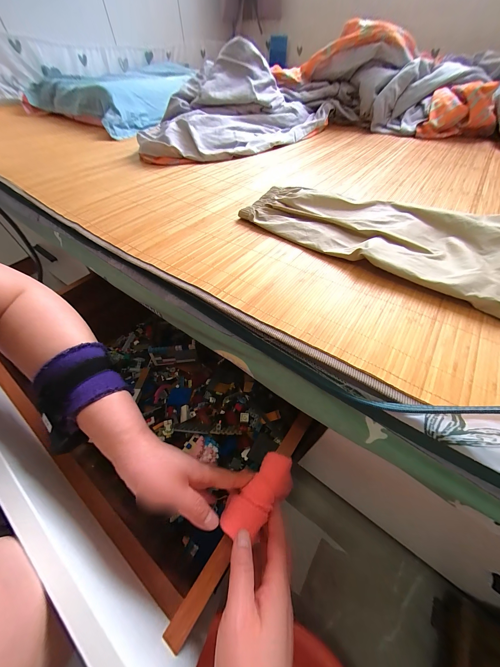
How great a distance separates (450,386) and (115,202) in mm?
557

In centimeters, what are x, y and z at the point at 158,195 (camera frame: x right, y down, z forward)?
(-17.8, -26.9, 44.6)

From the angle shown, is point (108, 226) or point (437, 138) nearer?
point (108, 226)

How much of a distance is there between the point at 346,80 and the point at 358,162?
1.247ft

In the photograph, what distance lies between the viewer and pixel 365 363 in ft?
0.672

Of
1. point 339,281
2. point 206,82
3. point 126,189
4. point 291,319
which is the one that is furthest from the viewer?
point 206,82

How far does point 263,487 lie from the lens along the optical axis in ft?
0.868

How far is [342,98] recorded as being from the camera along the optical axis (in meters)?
0.735

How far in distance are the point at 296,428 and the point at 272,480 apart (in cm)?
7.2

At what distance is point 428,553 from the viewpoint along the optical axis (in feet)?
1.306

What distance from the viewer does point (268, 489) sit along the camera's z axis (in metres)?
0.263

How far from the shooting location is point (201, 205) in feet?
1.367

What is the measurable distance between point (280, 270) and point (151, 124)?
0.872m

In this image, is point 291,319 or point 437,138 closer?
point 291,319

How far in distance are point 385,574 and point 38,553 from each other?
23.71 inches

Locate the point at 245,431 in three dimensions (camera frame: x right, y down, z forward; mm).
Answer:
(-9, 189, 444)

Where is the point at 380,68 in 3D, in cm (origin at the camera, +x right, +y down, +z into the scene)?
(38.9, -78.9, 67.9)

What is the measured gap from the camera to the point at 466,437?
162 millimetres

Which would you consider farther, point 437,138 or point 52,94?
point 52,94

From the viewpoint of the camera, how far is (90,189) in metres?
0.462

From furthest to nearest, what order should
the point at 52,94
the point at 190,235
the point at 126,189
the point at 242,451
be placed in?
the point at 52,94 > the point at 126,189 > the point at 242,451 > the point at 190,235

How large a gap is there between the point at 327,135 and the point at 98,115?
763mm

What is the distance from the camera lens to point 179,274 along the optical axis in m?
0.288
